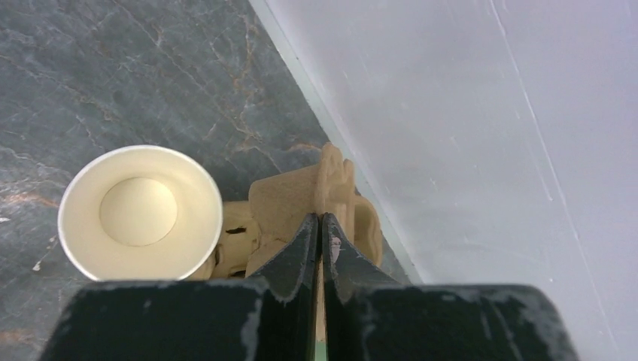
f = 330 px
Input: Let me check the distance from the point at [216, 42] to the point at [65, 198].
[A] 0.14 metres
[B] 0.25 metres
[C] 0.47 metres
Output: B
Input: Now find how far the point at [622, 113] is from the point at [243, 139].
[A] 0.34 metres
[B] 0.17 metres
[C] 0.70 metres
[D] 0.08 metres
Output: A
Input: Please report the distance between the lens and the point at [104, 33].
[A] 0.57 metres
[B] 0.31 metres
Output: B
Input: Estimate depth: the point at [65, 198].
[A] 0.87 metres
[B] 0.18 metres
[C] 0.30 metres
[D] 0.51 metres
Output: B
Input: How far away from the viewer does the point at [499, 254] sit?
[A] 0.70 metres
[B] 0.22 metres
[C] 0.40 metres
Output: C
